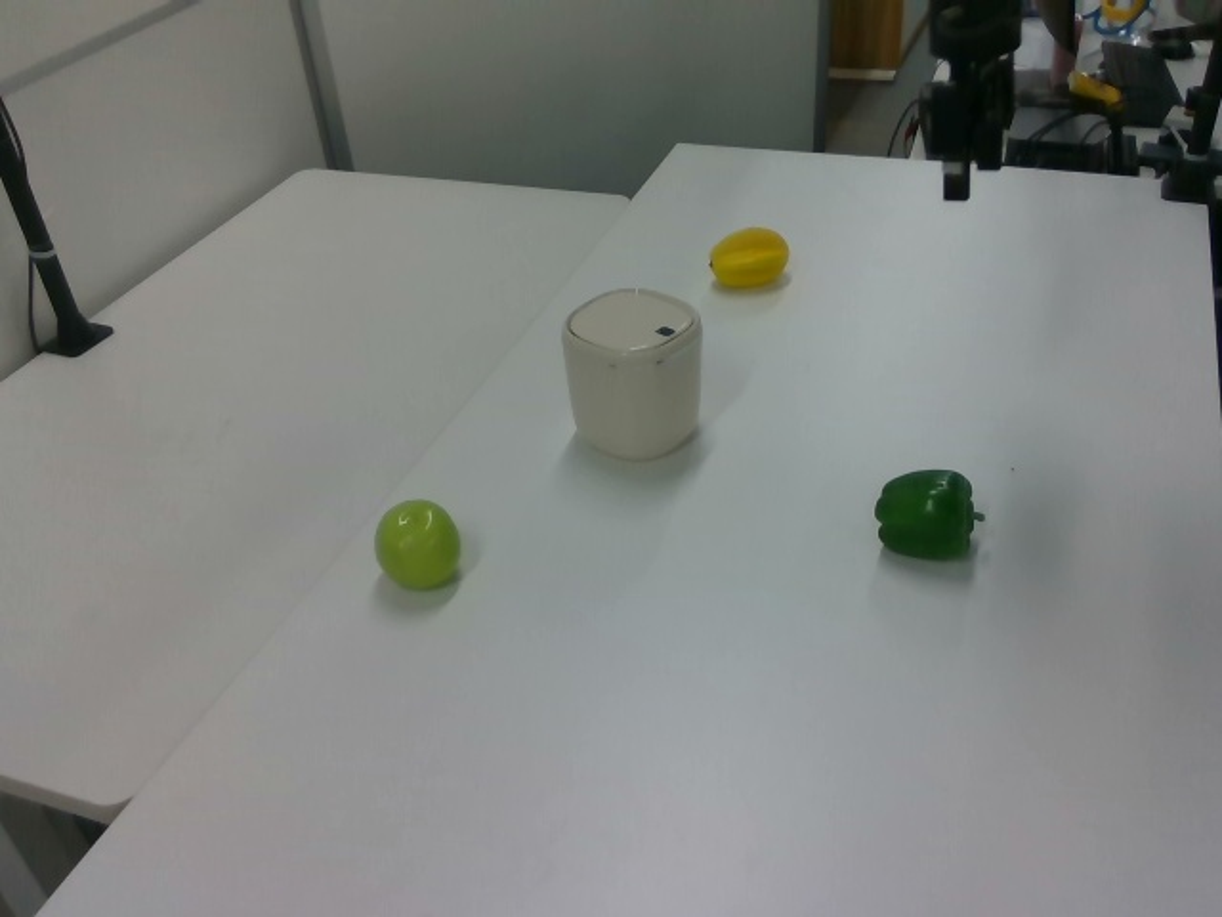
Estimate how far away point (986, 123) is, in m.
1.05
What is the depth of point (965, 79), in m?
0.97
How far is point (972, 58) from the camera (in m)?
0.95
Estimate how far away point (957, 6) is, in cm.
94.6
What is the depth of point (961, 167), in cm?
98.8
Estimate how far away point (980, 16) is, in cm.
93.9
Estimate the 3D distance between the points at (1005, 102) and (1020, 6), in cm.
9.2
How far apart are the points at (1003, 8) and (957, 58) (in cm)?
5.0
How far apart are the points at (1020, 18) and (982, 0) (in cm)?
4.1
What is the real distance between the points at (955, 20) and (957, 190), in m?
0.14
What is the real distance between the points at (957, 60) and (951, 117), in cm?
5.1
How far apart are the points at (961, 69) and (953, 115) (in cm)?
4.4
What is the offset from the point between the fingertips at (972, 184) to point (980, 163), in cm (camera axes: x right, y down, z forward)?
1.6, -2.6, 3.0
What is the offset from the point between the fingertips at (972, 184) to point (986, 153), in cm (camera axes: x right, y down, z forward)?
1.9, -3.3, 2.2
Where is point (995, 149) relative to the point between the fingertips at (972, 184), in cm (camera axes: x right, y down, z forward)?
2.6, -3.5, 1.6
